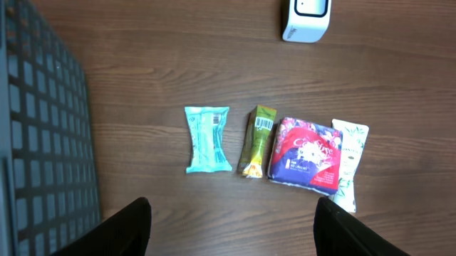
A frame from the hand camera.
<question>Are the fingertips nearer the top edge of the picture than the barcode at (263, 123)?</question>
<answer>no</answer>
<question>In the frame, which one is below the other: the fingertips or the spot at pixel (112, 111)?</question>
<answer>the fingertips</answer>
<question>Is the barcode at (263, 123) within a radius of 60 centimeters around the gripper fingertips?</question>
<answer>yes</answer>
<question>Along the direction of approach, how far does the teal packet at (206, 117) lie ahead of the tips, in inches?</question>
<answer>about 13.6 inches</answer>
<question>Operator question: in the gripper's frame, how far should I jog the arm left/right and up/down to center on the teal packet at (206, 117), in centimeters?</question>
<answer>left 4.4 centimeters / down 10.8 centimeters</answer>
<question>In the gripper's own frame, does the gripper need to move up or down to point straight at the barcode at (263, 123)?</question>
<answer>down</answer>
